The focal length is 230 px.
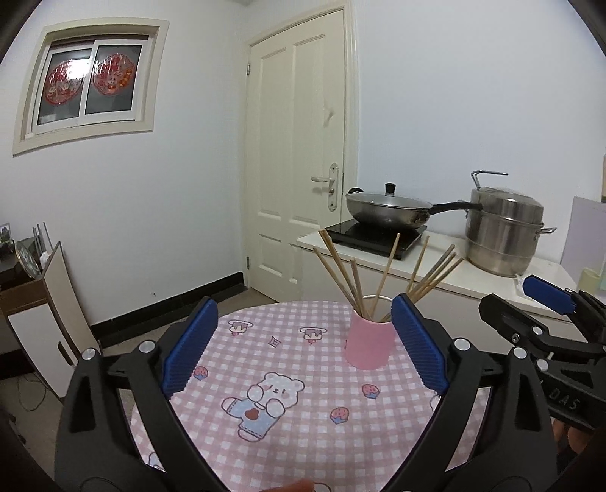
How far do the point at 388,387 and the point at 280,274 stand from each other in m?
1.38

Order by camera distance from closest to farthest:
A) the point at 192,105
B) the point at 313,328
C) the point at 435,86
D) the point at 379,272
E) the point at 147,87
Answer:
the point at 313,328 < the point at 379,272 < the point at 435,86 < the point at 147,87 < the point at 192,105

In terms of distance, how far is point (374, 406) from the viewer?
26.1cm

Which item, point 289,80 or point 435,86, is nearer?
point 435,86

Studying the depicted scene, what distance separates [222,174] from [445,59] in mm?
1576

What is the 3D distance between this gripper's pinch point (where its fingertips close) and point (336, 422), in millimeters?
251

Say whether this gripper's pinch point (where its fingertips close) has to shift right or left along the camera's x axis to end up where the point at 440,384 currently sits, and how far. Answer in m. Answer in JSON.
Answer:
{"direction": "right", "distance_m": 0.048}

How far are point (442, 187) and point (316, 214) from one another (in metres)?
0.70

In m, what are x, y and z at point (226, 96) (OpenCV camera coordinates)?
(-0.584, -1.014, 1.459)

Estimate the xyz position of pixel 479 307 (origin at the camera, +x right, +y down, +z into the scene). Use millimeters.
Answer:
(110, 47, 112)

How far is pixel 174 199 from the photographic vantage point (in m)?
1.38

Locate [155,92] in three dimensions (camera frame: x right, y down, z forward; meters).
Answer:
(-0.956, -0.902, 1.066)

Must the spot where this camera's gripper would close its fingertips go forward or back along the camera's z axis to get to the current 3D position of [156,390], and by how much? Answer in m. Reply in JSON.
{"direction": "back", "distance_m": 0.081}

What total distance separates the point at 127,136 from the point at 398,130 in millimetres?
1504

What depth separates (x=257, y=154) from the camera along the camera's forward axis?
1537 millimetres

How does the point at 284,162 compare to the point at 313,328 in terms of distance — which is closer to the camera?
the point at 313,328

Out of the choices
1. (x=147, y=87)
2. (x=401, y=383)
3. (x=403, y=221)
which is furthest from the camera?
(x=147, y=87)

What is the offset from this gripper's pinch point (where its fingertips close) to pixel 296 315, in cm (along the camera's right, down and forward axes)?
(-1.9, 14.5, 35.9)

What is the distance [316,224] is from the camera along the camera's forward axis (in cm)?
134.0

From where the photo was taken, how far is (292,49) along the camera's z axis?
115.6 centimetres

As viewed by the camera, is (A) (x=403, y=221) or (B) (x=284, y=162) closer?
(A) (x=403, y=221)

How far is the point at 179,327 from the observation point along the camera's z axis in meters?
0.08

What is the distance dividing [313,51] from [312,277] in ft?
4.11

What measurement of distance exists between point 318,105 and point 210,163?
2.810ft

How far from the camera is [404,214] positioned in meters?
0.66

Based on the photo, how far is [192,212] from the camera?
1.50 m

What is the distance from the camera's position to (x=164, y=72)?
41.68 inches
